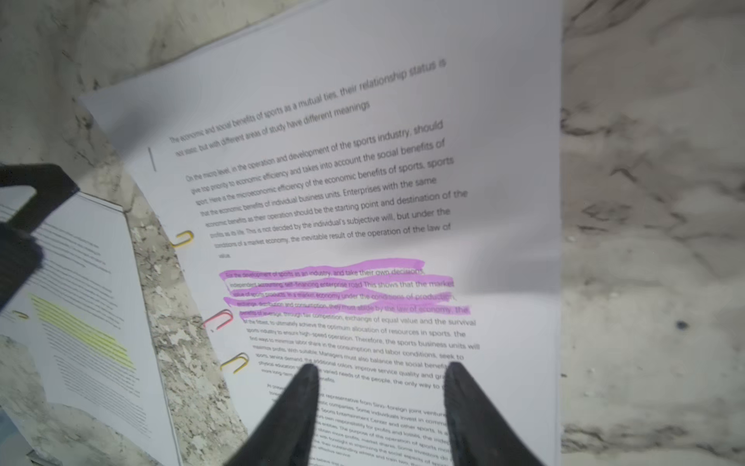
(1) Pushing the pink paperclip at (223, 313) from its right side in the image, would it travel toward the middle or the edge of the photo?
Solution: the edge
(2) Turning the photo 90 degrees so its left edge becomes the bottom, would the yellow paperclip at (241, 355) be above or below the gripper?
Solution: below
